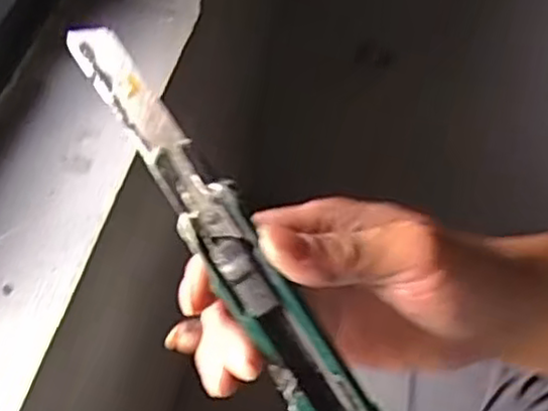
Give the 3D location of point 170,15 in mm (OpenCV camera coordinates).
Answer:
(-147, -269, 1025)

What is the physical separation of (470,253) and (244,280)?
0.097 m

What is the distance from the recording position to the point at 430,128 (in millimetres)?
867

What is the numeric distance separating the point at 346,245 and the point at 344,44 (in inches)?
20.40

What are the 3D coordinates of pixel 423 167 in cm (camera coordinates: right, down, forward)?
(18.8, -4.7, 92.0)

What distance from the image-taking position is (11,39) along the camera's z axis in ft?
2.930

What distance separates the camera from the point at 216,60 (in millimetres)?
856

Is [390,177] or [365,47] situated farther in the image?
[390,177]

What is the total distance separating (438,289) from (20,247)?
2.025 ft

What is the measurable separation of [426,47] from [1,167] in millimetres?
505

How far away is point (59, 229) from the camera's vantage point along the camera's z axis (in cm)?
81.4

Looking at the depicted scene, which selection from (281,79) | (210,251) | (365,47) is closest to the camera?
(210,251)

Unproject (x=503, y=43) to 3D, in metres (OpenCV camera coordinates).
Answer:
(0.221, -0.156, 0.721)

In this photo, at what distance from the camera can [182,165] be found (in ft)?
0.925

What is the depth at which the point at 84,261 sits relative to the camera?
0.798 m

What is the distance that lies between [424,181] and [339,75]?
210 mm

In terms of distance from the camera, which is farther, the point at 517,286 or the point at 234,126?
the point at 234,126

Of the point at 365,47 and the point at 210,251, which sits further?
the point at 365,47

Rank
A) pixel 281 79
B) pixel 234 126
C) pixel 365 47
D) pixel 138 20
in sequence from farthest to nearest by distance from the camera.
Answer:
pixel 138 20, pixel 234 126, pixel 281 79, pixel 365 47

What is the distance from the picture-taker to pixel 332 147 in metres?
0.918

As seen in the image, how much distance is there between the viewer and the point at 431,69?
0.773 metres

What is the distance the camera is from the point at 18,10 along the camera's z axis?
2.932ft

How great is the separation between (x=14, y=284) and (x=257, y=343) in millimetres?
563
